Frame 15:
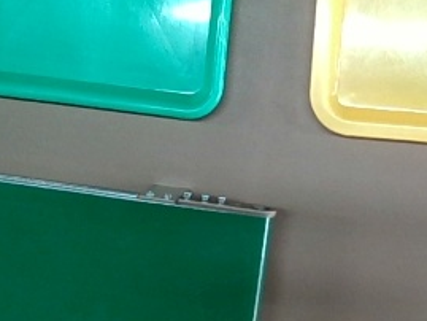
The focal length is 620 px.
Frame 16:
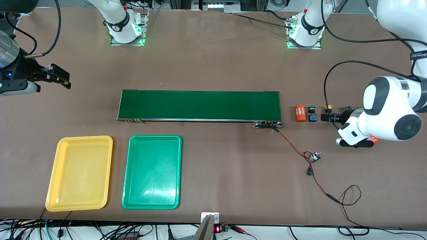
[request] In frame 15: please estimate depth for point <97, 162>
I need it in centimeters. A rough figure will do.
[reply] The camera is 60 cm from point <97, 162>.
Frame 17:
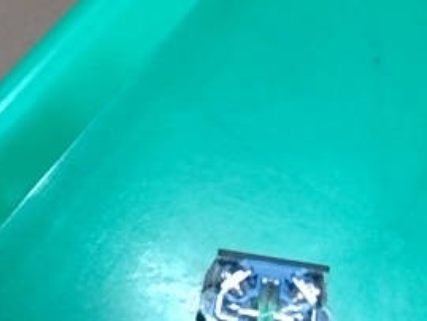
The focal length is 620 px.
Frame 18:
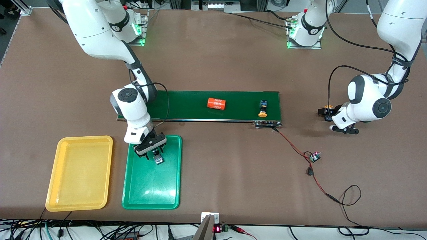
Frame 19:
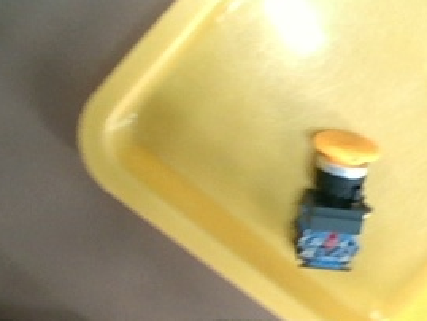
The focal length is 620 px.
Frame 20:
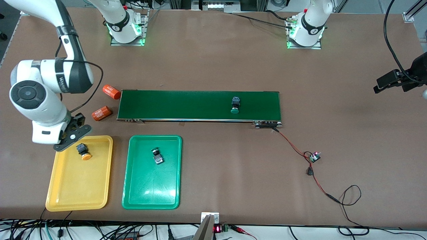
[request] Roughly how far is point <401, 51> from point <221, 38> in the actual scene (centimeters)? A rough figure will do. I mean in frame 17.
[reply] About 7 cm apart.
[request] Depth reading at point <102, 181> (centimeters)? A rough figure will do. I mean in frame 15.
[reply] About 60 cm from the camera.
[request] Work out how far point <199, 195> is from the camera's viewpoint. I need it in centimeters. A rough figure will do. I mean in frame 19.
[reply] 37 cm or so.
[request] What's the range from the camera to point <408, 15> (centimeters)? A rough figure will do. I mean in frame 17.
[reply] Close to 24 cm.
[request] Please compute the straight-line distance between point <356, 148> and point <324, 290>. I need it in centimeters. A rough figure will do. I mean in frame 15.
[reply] The distance is about 14 cm.
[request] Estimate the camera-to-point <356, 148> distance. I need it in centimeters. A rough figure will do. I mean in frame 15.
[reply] I'd estimate 56 cm.
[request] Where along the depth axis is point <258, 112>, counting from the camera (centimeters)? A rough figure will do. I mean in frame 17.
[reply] 22 cm or so.
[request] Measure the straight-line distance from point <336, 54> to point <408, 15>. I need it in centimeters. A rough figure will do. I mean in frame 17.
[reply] Approximately 4 cm.
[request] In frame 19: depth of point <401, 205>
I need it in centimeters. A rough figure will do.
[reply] Point <401, 205> sits about 38 cm away.
